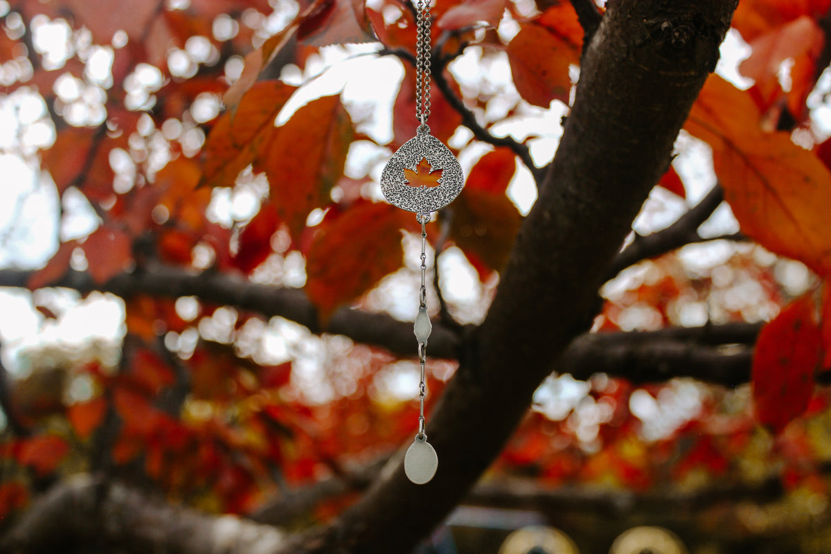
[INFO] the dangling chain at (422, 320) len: 7 centimetres.
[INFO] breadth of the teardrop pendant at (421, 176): 2 centimetres.
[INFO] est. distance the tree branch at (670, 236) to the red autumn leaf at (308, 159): 18 centimetres.
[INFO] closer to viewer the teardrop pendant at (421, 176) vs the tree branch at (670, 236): The teardrop pendant.
